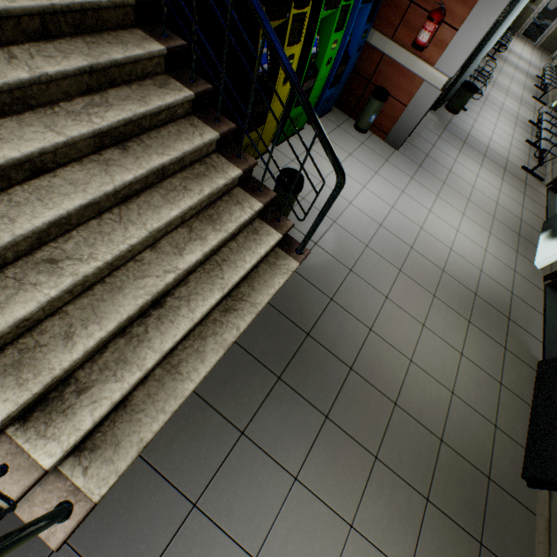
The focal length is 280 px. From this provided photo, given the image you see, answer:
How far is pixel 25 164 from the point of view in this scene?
1.56m

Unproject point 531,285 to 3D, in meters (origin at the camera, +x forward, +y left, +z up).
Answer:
(4.13, -3.70, -0.10)

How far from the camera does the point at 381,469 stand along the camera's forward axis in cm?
227

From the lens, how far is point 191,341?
7.02 ft

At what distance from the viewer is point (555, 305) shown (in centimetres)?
401

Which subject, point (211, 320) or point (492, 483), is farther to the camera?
point (492, 483)

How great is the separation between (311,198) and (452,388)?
264cm

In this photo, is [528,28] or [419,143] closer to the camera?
[419,143]

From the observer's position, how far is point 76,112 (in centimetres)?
176

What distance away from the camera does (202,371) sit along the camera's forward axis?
6.76 feet

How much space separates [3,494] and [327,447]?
1917 millimetres

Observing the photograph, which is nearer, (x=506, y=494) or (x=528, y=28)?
(x=506, y=494)

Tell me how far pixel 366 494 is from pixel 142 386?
1.84m

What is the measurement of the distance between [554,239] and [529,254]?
1.25 ft

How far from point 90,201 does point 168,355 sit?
1.13 meters

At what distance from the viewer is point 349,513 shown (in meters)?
2.05

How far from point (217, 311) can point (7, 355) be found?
1.26m

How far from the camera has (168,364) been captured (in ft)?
6.62

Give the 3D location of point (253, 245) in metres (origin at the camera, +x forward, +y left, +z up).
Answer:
(2.54, 0.22, 0.30)

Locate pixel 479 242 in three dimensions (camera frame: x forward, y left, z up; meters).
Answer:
(4.28, -3.04, 0.55)

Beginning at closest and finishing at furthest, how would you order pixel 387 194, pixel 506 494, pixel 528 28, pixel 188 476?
pixel 188 476 < pixel 506 494 < pixel 387 194 < pixel 528 28

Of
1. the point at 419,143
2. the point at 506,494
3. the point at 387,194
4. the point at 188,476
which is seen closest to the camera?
the point at 188,476

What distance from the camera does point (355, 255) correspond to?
3.36 meters
